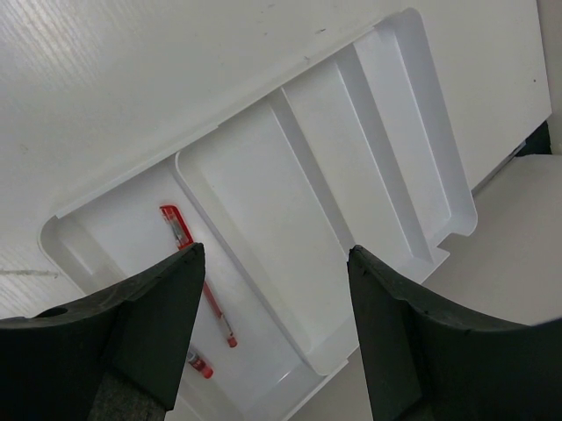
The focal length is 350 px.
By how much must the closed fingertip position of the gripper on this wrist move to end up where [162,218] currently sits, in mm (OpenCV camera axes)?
(-94, -10, 125)

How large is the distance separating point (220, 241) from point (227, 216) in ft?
0.075

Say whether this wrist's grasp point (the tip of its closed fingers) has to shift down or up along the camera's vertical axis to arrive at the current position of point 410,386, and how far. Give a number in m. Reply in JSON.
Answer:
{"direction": "down", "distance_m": 0.019}

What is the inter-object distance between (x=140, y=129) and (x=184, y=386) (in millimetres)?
228

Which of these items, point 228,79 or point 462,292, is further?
point 462,292

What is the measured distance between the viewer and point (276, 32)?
0.954ft

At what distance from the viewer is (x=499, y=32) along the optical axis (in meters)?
0.422

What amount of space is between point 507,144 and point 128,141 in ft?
1.572

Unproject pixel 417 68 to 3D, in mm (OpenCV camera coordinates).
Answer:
(132, -142, 350)

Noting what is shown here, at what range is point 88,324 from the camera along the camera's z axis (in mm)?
66

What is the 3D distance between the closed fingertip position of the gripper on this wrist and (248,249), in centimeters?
16.9

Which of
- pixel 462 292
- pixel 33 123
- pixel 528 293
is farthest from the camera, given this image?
pixel 462 292

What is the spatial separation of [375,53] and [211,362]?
33.7cm

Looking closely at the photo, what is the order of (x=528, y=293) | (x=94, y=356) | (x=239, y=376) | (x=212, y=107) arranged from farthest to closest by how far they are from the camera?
(x=528, y=293), (x=239, y=376), (x=212, y=107), (x=94, y=356)

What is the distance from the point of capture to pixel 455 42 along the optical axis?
15.38 inches

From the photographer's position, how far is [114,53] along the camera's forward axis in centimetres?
24.0

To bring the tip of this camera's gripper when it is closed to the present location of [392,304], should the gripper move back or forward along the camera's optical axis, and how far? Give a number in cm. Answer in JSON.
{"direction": "back", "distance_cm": 6.4}

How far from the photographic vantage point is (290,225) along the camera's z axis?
0.331 meters

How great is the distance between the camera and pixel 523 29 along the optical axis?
1.454ft

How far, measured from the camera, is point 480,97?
1.410 ft

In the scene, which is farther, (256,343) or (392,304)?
(256,343)

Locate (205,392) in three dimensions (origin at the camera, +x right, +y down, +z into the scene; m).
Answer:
(-0.079, 0.174, 0.322)

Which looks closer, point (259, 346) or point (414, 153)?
point (259, 346)

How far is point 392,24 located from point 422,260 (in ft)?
0.849

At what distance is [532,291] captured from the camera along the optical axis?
364 millimetres

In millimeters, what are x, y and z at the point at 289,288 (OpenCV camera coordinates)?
(1, 81, 343)

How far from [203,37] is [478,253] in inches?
15.97
